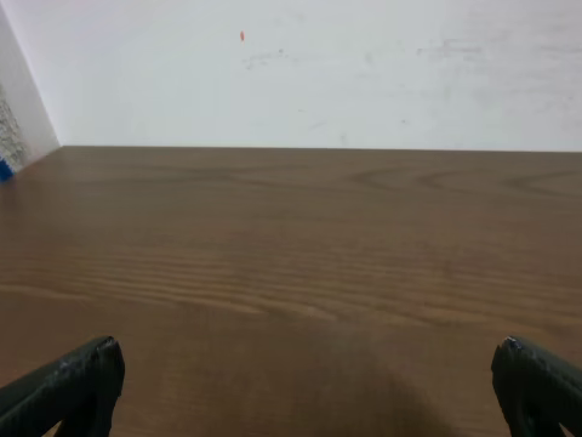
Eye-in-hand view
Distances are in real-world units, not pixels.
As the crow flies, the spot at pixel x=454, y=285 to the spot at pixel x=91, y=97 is 24.4 inches.
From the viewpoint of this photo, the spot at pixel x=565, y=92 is 19.7 inches away.
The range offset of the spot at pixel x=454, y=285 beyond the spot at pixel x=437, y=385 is 3.0 inches.
